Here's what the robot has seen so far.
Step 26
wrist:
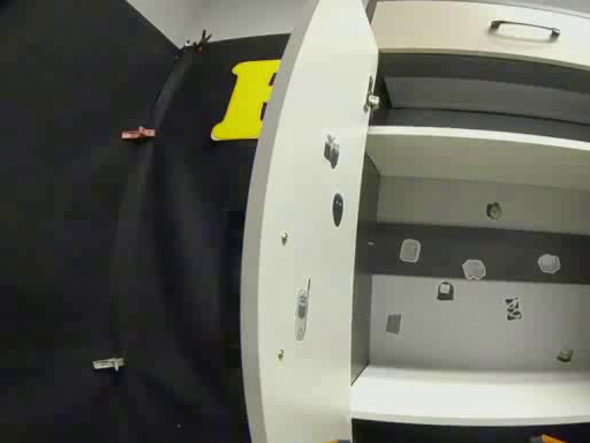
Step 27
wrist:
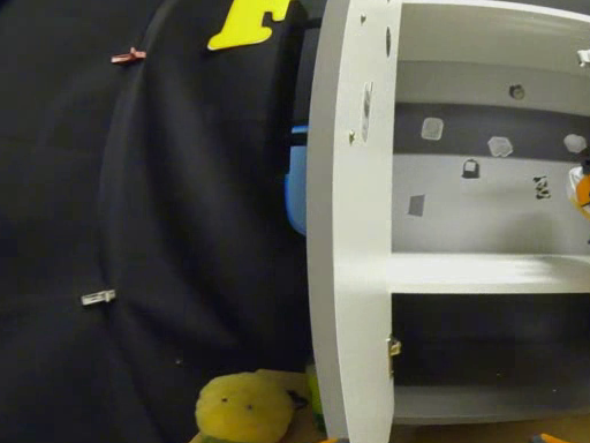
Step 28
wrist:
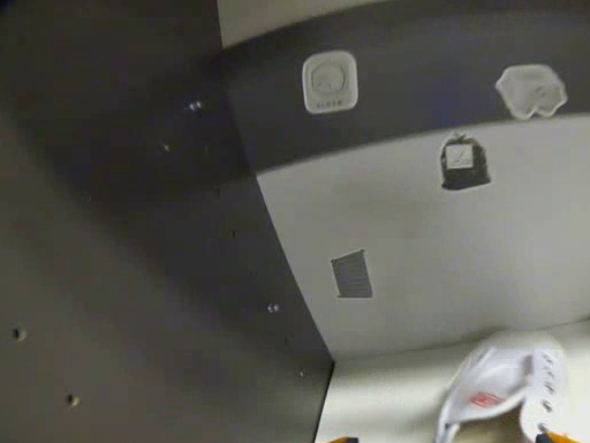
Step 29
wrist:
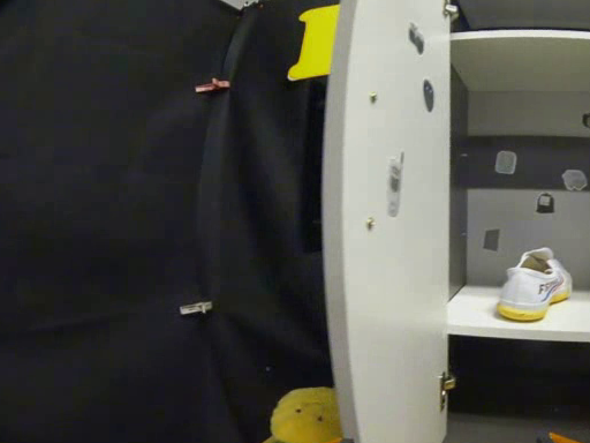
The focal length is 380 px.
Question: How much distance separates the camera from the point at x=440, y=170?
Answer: about 38.3 centimetres

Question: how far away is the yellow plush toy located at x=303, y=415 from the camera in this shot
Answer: about 56.8 centimetres

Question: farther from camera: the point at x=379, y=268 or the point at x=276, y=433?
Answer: the point at x=276, y=433

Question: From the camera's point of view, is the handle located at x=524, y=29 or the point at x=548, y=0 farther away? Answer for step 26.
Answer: the point at x=548, y=0

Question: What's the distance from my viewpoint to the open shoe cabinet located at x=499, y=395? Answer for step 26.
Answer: about 42.5 centimetres

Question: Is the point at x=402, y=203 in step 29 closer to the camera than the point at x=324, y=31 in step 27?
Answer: no

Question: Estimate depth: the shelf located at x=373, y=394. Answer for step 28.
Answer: about 25.5 centimetres

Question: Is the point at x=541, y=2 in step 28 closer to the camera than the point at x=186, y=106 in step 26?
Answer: yes

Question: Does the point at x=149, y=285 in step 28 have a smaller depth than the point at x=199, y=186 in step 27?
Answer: yes

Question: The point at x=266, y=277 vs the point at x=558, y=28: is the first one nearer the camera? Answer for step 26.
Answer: yes

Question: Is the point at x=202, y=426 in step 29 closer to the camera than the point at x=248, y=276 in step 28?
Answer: no

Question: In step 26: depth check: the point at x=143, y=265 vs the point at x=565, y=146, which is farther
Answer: the point at x=143, y=265

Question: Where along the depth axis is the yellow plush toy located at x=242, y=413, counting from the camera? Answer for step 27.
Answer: about 49.9 centimetres

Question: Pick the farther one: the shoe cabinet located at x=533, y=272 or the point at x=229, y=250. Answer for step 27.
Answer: the point at x=229, y=250

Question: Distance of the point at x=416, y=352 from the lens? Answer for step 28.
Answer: about 28.2 centimetres

